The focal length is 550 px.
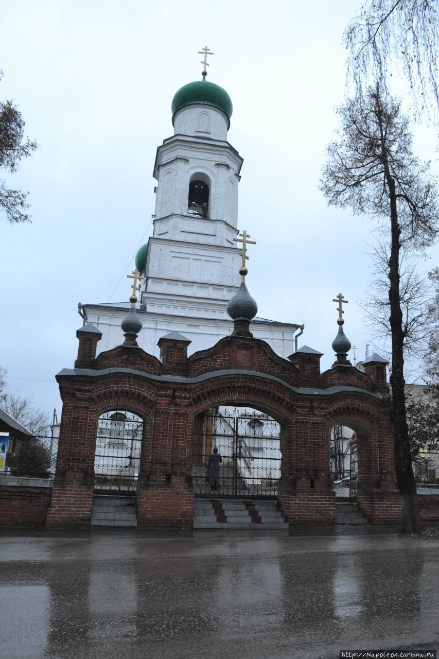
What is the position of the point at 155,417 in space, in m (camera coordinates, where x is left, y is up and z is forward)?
(1.41, -1.95, 12.16)

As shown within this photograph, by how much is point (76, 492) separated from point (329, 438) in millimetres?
5895

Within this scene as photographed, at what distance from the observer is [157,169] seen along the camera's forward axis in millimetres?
27016

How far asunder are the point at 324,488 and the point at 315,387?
2352mm

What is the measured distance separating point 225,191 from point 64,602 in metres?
23.7

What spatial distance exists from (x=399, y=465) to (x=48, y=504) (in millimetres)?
7234

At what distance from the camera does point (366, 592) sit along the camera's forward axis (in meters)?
5.09

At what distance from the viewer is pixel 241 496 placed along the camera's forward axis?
545 inches

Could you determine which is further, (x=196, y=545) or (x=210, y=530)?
(x=210, y=530)

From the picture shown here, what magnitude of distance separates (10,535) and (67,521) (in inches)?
65.7

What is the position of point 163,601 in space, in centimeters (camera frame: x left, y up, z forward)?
(48, -232, 470)

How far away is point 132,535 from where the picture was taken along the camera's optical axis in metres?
10.0

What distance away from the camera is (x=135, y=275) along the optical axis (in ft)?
49.3

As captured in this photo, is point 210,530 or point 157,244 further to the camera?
point 157,244

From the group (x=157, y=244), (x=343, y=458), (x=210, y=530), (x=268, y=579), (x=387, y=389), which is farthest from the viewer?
(x=157, y=244)

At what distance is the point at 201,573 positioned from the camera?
6016 millimetres

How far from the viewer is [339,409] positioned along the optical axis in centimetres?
1327

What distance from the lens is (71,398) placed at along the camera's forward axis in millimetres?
11852

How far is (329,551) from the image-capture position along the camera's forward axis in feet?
25.8

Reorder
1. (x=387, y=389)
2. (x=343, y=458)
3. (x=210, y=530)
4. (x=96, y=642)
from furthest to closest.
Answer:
(x=343, y=458), (x=387, y=389), (x=210, y=530), (x=96, y=642)

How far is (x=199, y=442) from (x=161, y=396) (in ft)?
18.6

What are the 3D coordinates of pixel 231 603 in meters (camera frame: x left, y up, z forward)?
(-0.10, -2.32, 4.68)
